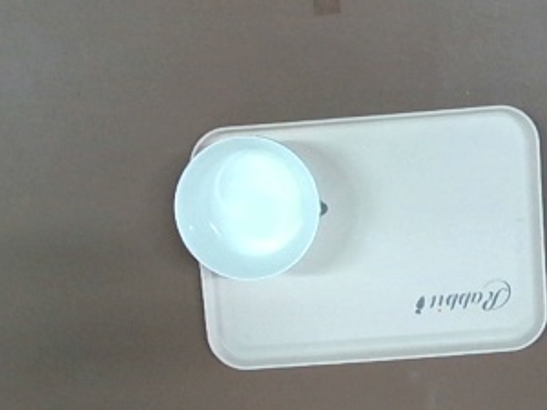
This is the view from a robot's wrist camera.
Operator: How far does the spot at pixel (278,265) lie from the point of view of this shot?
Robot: The spot at pixel (278,265) sits about 59.6 cm away.
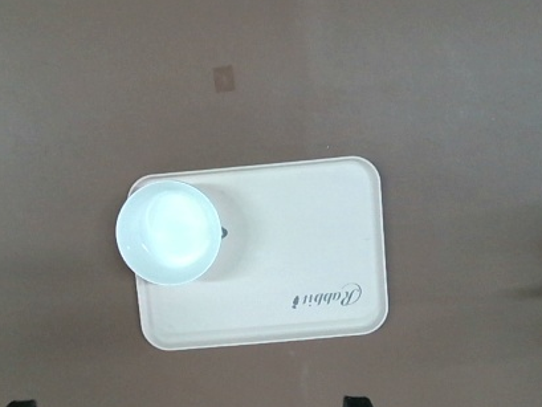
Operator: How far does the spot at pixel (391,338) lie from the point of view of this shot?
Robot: The spot at pixel (391,338) sits about 65.1 cm away.
